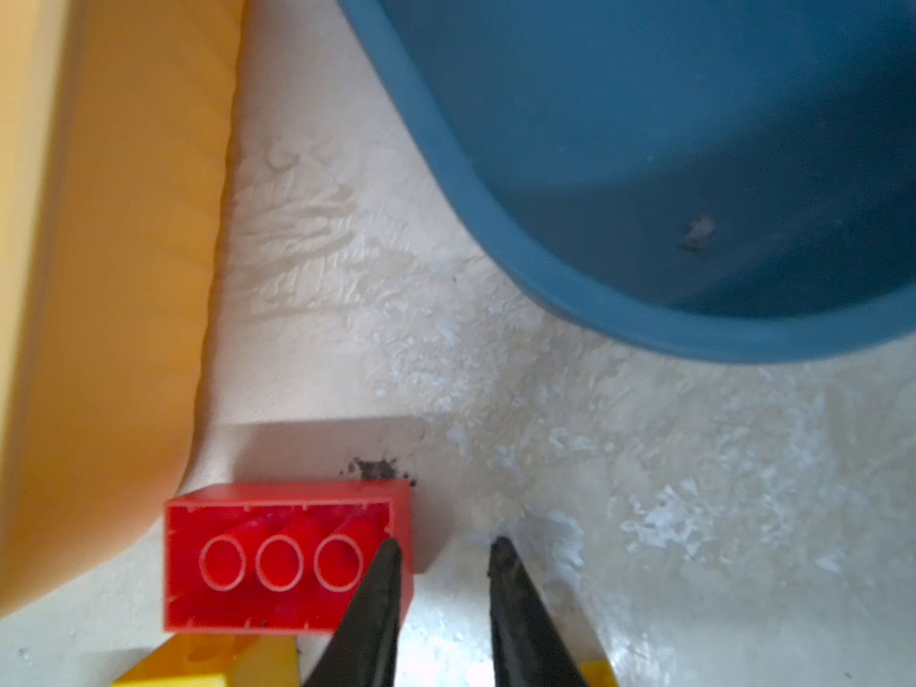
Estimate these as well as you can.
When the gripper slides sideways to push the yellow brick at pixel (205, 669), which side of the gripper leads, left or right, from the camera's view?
left

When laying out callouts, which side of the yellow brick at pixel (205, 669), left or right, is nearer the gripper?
right

